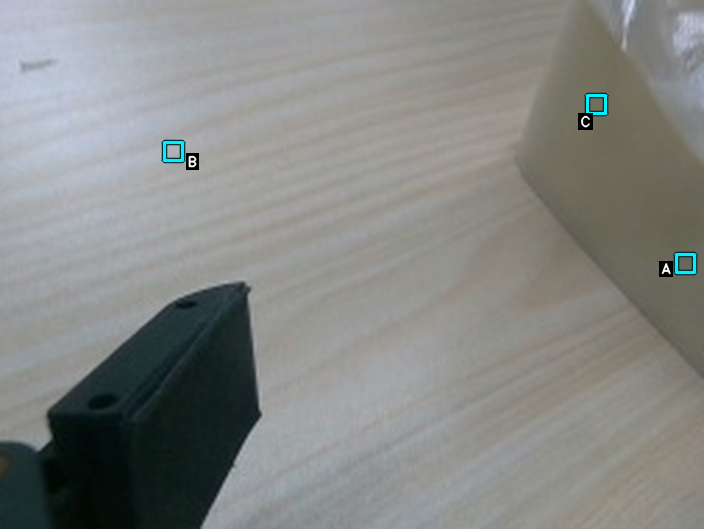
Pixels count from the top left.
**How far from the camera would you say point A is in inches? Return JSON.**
{"answer_in": 6}

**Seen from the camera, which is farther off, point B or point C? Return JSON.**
{"answer": "point B"}

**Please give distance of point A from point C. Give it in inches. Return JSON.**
{"answer_in": 2}

